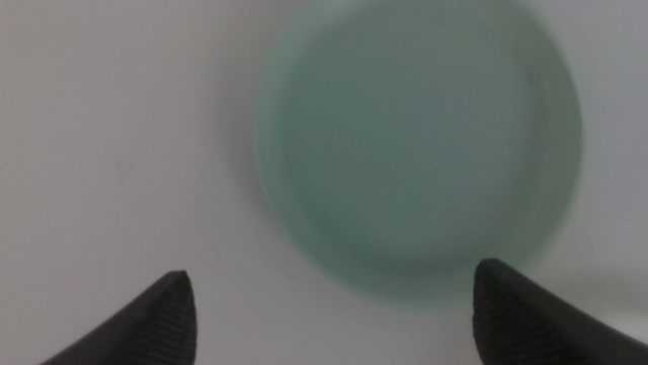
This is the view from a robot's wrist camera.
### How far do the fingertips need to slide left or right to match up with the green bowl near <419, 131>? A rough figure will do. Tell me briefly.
5 centimeters to the right, approximately.

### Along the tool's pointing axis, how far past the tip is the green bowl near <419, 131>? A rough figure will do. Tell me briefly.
Approximately 17 centimeters.

